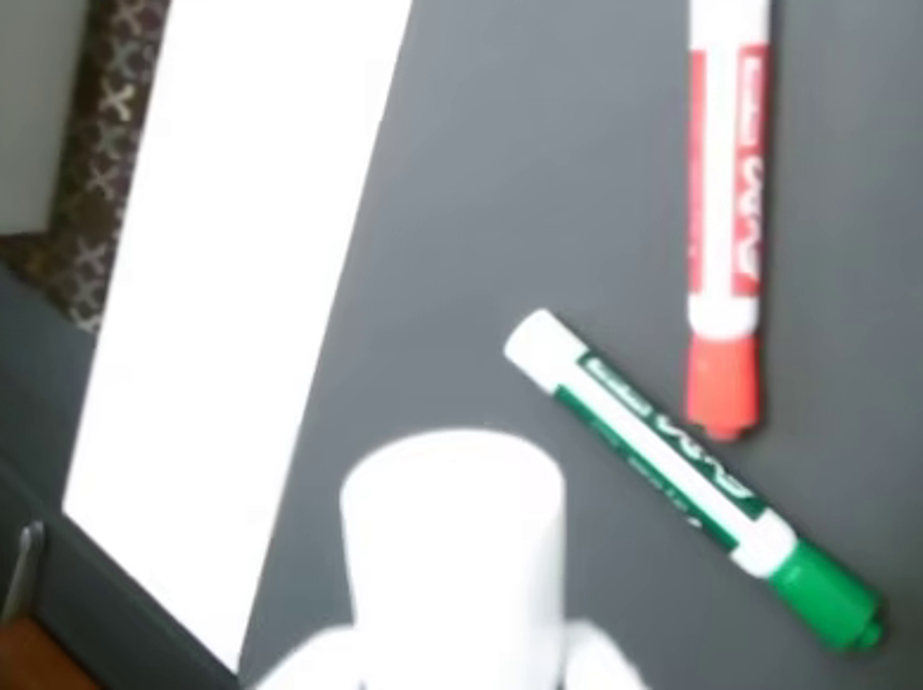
What is the distance between the camera and the green marker, in centimetres? Roughly is fine.
22 cm or so.
Determine whether the green marker is wider than 4 cm. Write 1 for yes and 0 for no.
0
